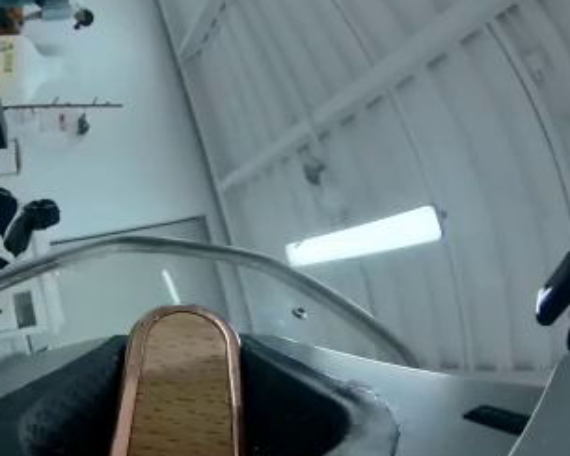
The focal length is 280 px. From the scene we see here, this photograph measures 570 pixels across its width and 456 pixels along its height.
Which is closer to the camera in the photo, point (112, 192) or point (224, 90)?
point (112, 192)

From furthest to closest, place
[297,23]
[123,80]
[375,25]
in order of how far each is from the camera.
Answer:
[123,80] > [297,23] > [375,25]

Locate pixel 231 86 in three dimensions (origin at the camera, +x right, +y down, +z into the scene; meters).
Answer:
(-0.515, -1.585, 2.918)

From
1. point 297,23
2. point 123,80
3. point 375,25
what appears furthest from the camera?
point 123,80

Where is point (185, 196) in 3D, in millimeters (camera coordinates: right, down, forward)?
(-1109, -356, 3061)

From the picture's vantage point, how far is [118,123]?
2.570 meters

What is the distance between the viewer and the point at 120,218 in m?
2.486

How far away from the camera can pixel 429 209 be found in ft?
5.054

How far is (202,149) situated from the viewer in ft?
10.863

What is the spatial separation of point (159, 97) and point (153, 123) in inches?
15.78

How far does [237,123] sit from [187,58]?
134.8cm

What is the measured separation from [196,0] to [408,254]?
12.315 ft

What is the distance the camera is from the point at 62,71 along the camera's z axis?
2.138m

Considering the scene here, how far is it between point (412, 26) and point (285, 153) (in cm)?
139.0

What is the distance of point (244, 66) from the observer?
106.61 inches

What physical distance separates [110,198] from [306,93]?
2113 mm

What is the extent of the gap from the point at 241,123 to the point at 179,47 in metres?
1.546

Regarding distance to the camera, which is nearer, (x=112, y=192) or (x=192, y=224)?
(x=112, y=192)

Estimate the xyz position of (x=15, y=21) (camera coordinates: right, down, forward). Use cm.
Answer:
(-261.8, -222.1, 155.6)

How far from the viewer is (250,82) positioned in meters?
2.724

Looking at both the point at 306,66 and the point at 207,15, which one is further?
the point at 207,15

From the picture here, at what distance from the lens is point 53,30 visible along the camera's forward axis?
6.795 ft

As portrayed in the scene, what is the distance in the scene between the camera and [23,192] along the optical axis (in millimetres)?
1802
